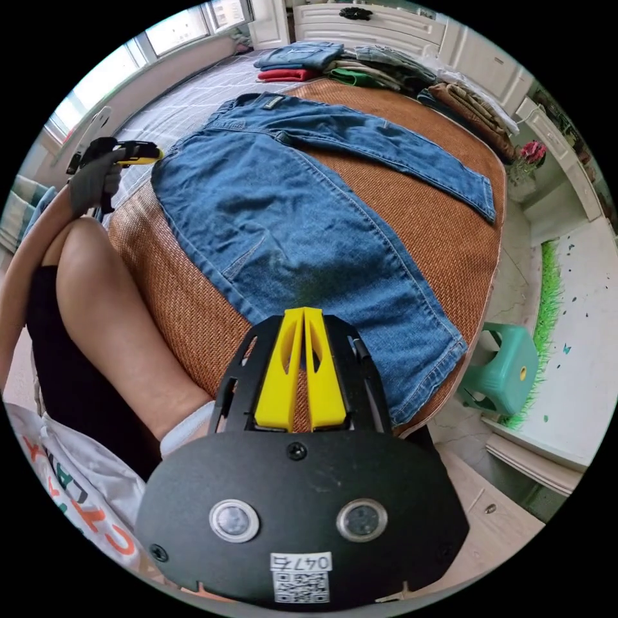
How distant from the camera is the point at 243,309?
0.19 metres

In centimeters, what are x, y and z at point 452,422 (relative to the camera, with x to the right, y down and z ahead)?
(74.7, 56.8, 69.1)

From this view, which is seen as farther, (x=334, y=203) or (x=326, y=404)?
(x=334, y=203)

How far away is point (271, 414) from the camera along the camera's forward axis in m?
0.06

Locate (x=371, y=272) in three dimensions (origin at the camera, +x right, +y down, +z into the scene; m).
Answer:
(0.065, -0.048, 0.191)

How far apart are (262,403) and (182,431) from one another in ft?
0.50

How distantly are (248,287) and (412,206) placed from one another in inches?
10.02

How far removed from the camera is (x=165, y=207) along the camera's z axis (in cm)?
21.1

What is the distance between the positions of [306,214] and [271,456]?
0.23 m

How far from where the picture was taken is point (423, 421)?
0.563 feet

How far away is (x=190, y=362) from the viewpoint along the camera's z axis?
187 millimetres

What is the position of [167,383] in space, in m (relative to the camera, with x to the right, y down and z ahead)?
(-0.161, 0.074, 0.154)

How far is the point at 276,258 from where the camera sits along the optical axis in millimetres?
194

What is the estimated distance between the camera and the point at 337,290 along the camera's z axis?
0.19 metres

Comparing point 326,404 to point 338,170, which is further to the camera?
point 338,170

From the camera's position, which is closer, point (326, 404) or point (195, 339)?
point (326, 404)

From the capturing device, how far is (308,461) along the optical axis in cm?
4.2

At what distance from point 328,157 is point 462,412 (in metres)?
1.21

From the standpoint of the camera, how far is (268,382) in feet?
0.24

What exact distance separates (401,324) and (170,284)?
0.971ft

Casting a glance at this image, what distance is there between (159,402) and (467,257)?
1.428 feet
